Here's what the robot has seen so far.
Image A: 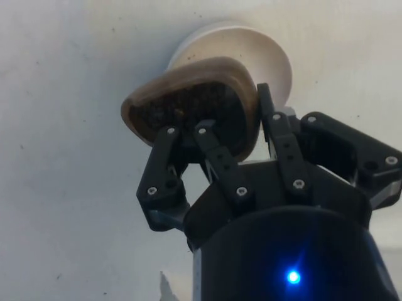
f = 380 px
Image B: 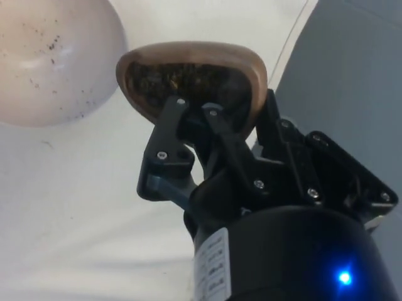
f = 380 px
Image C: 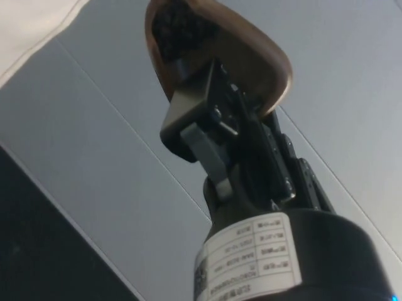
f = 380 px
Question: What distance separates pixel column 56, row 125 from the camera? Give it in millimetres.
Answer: Approximately 1260 millimetres.

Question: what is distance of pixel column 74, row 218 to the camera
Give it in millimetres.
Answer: Approximately 1381 millimetres.

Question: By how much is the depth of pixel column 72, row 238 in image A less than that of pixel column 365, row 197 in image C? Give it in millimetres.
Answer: 728 millimetres.

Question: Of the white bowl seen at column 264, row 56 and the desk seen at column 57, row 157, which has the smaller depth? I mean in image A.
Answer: The white bowl.

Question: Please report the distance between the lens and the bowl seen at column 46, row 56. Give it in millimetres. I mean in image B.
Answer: Approximately 315 millimetres.

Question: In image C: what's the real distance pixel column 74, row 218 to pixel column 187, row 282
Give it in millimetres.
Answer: Approximately 468 millimetres.

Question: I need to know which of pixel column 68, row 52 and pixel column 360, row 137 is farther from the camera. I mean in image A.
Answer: Pixel column 68, row 52.

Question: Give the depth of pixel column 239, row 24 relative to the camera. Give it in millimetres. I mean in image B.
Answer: Approximately 404 millimetres.

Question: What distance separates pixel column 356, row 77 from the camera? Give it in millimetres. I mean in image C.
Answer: Approximately 1147 millimetres.

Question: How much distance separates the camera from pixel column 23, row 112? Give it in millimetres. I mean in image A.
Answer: Approximately 396 millimetres.

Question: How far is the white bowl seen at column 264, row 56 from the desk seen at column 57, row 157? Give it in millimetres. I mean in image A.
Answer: Approximately 255 millimetres.

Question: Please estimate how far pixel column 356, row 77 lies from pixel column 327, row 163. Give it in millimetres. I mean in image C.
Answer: Approximately 283 millimetres.

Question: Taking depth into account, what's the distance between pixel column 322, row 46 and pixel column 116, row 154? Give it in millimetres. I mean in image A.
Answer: Approximately 252 millimetres.

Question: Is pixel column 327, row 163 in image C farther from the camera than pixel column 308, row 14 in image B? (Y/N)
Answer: Y.

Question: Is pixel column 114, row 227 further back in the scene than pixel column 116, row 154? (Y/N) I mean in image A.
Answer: Y.

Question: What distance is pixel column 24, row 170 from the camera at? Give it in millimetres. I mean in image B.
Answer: Approximately 380 millimetres.

